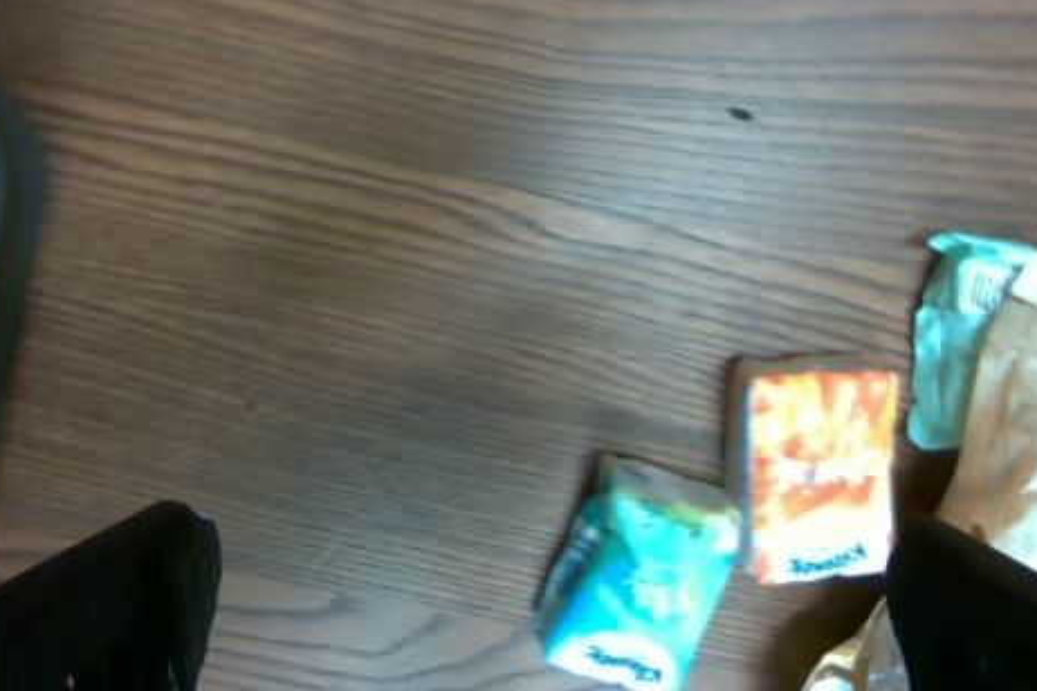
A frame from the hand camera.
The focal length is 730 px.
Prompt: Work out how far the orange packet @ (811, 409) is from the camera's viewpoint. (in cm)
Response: It's about 24.4cm away.

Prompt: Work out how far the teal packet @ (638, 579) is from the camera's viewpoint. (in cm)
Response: It's about 24.0cm away.

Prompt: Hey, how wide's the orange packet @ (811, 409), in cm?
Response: Approximately 5.4cm.

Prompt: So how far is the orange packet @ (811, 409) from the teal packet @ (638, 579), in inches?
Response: 3.2in

